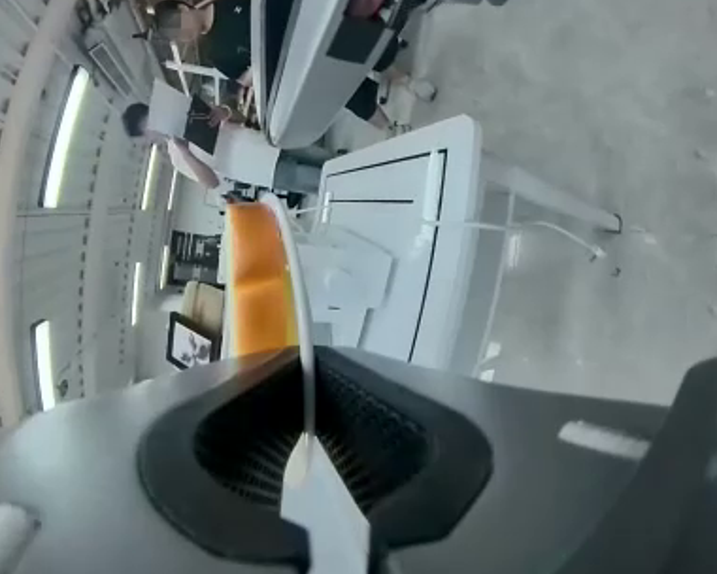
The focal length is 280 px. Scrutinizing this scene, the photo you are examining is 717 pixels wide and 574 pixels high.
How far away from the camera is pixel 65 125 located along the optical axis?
3.894 ft

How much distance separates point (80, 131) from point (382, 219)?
3.47 m

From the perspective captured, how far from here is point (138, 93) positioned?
2.40 meters

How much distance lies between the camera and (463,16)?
115.9 centimetres

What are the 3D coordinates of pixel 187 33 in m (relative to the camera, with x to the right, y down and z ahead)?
(-0.787, -1.173, 0.835)

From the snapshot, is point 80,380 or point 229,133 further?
point 80,380

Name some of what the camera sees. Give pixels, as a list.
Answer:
- bread (253,282)

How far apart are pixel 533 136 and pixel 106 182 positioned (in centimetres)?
451.8

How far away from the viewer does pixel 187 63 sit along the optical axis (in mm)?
1965

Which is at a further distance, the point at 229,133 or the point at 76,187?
the point at 76,187

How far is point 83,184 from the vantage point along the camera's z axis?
87.26 inches

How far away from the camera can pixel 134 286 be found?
3.82 m

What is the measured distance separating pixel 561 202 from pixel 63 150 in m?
2.87

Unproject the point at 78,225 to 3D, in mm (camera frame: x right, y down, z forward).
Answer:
(-3264, -529, 2335)

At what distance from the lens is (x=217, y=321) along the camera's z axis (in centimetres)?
57.0

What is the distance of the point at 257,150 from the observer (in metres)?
1.25

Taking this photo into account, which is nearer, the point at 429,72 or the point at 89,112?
the point at 429,72

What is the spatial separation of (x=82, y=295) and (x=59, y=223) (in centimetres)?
117.2
